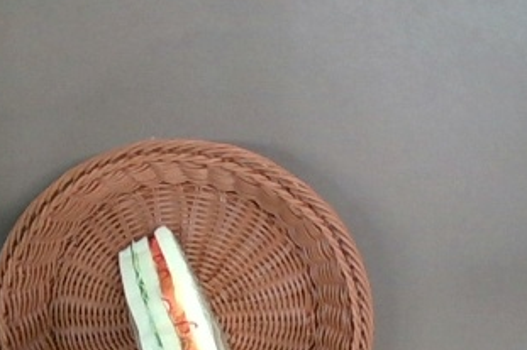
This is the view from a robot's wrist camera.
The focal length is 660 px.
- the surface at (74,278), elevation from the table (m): 0.015
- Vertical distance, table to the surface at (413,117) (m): 0.000
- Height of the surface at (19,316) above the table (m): 0.044
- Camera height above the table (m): 0.526
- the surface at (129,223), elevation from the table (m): 0.016
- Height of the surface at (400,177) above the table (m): 0.000
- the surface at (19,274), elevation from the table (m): 0.049
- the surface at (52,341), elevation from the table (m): 0.016
